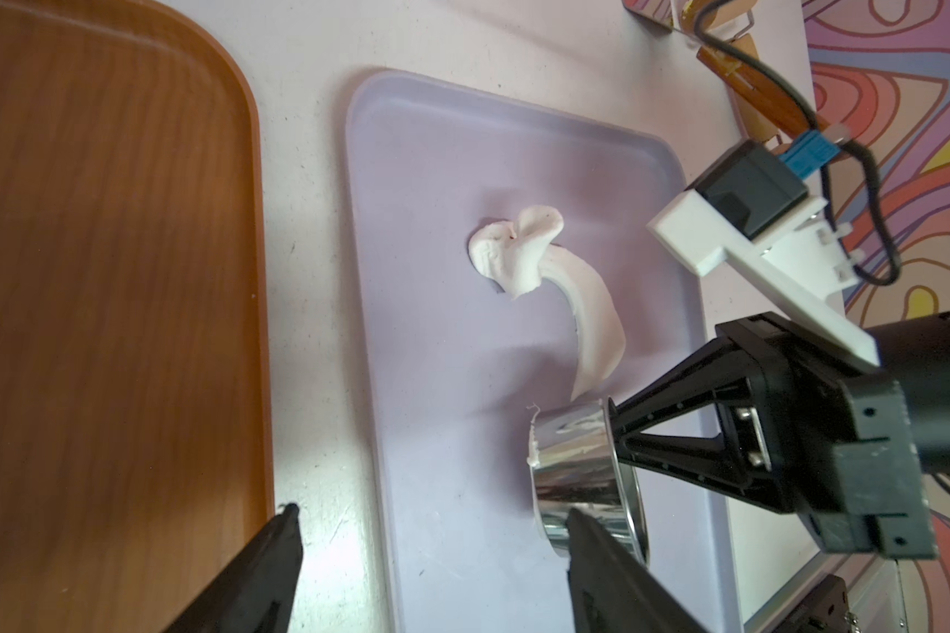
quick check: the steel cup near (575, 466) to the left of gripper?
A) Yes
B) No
B)
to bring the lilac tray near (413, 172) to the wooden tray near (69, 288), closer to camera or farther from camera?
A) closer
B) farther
A)
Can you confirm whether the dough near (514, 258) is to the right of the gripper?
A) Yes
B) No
A)
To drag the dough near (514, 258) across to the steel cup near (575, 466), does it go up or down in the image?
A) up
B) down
B)
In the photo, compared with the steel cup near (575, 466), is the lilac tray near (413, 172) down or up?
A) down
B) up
B)
